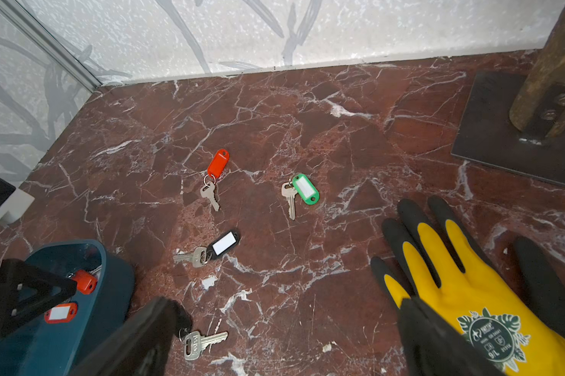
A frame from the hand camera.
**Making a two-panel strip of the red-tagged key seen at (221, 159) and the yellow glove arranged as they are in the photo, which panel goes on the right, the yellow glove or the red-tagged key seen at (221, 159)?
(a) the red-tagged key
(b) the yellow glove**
(b) the yellow glove

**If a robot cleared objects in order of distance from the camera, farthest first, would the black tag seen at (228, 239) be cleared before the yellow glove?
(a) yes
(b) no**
(a) yes

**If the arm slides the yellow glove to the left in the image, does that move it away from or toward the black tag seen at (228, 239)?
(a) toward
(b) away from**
(a) toward

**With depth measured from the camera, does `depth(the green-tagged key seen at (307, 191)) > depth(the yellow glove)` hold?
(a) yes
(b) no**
(a) yes

